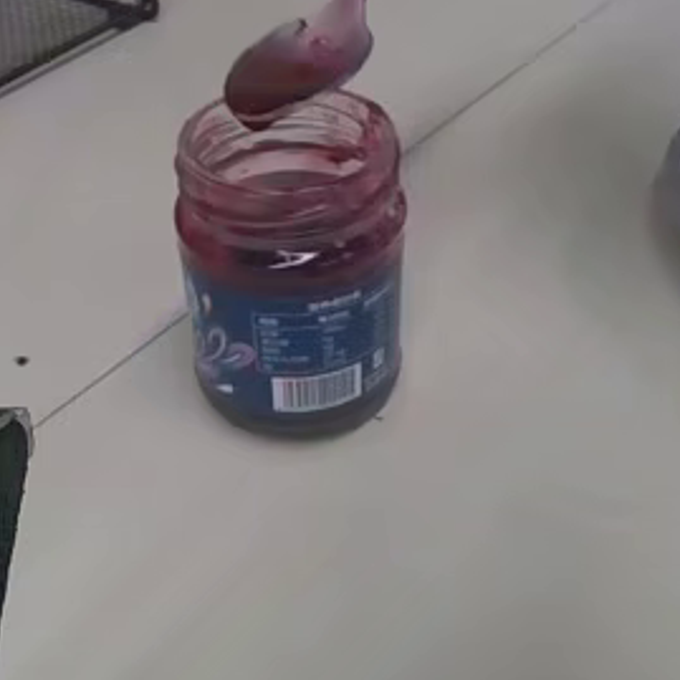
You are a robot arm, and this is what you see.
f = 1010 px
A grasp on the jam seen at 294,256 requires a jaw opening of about 5.4 centimeters.
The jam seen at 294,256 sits 22.9 centimeters from the camera.
